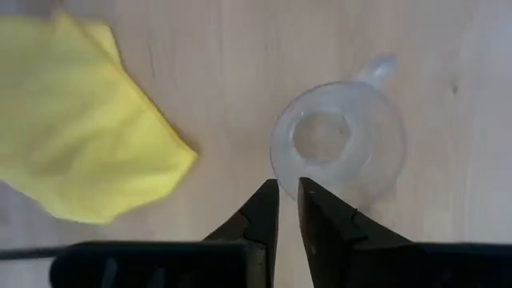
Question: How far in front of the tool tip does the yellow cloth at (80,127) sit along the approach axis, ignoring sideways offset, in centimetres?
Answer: In the gripper's forward direction, the gap from the tips to the yellow cloth at (80,127) measures 11 centimetres.

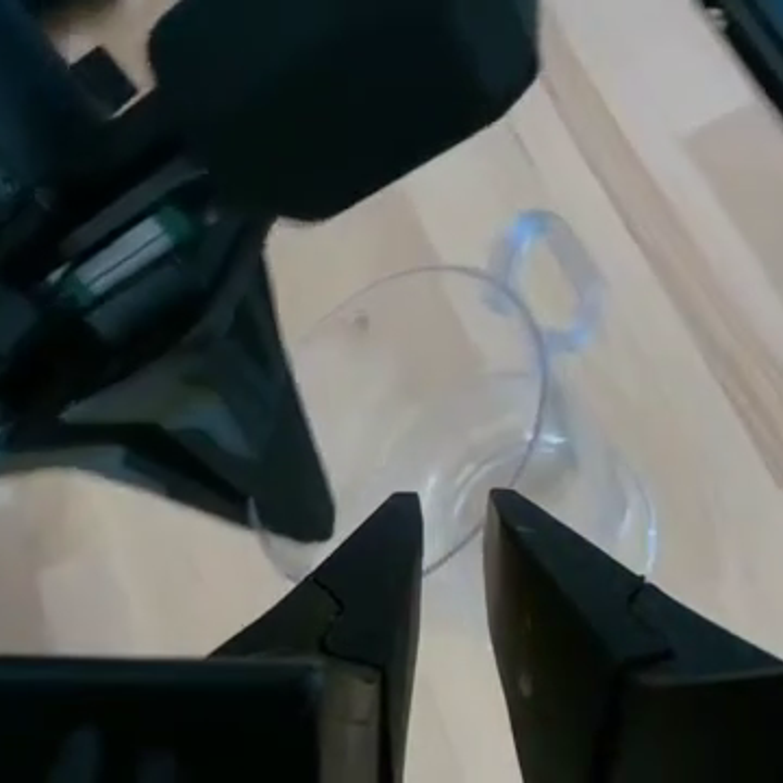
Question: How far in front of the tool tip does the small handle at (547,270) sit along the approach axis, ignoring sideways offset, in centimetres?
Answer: In the gripper's forward direction, the gap from the tips to the small handle at (547,270) measures 27 centimetres.

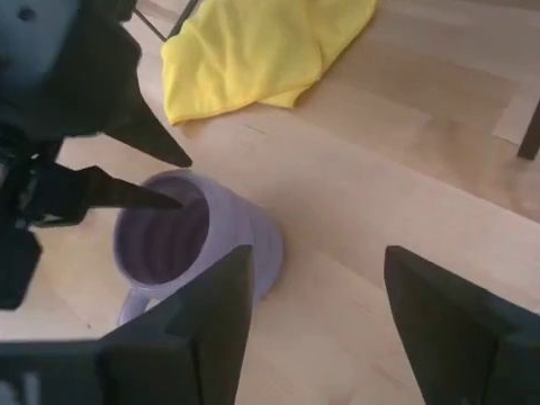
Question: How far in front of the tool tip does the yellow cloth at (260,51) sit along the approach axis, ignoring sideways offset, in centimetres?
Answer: In the gripper's forward direction, the gap from the tips to the yellow cloth at (260,51) measures 29 centimetres.

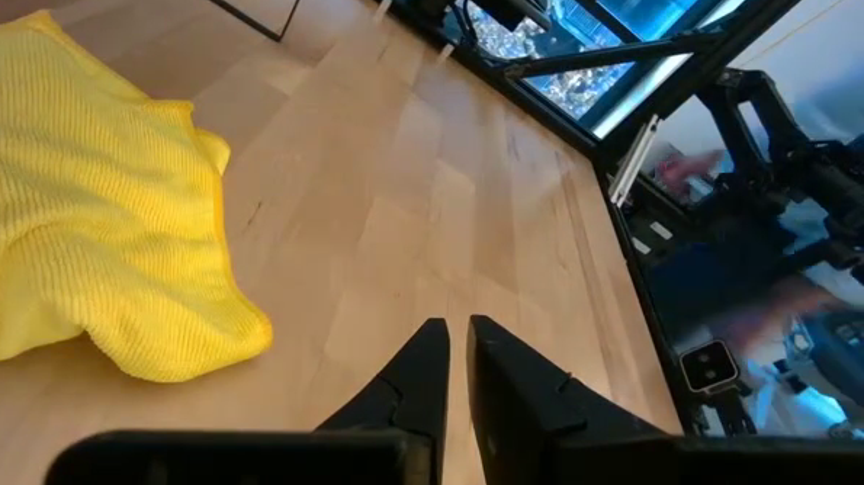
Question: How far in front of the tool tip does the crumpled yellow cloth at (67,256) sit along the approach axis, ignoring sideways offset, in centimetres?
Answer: In the gripper's forward direction, the gap from the tips to the crumpled yellow cloth at (67,256) measures 6 centimetres.

